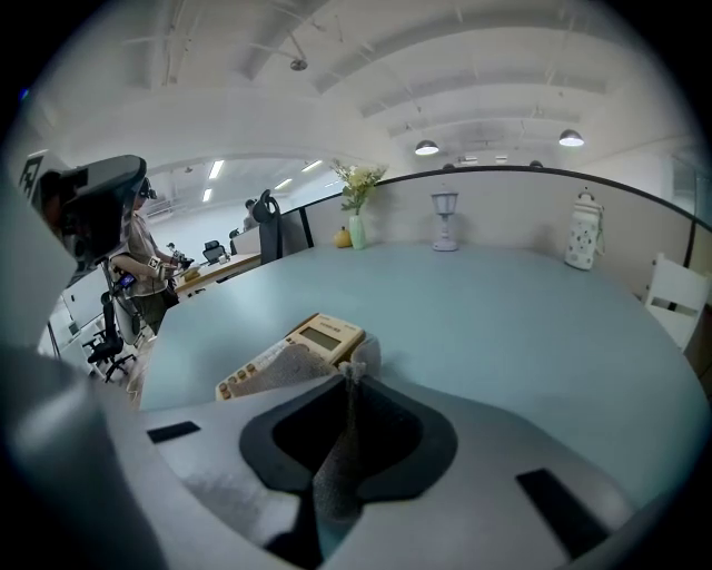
From the look of it, the spot at pixel (433, 143) is 105.3 inches from the camera.
The spot at pixel (486, 268) lies at roughly 11.8 inches from the camera.
Of the spot at pixel (376, 179) and the spot at pixel (248, 153), the one nearer the lens is the spot at pixel (376, 179).
The vector from the spot at pixel (486, 268) to the spot at pixel (413, 311) has a length of 8.8 inches.
The offset in depth of the spot at pixel (443, 217) relative to the spot at pixel (413, 311) is 8.2 inches.
A straight line from the spot at pixel (349, 190) to the spot at pixel (433, 143) would be 150.4 inches long.
Along the camera's viewing axis, the spot at pixel (349, 190) is 21.5 inches out.
